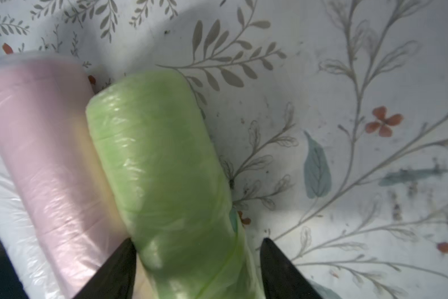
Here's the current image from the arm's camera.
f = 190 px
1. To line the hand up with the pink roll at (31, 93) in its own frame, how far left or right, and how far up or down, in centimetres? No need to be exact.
left: 7 centimeters; up: 7 centimeters
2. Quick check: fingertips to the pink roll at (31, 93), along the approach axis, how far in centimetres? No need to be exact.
about 2 centimeters
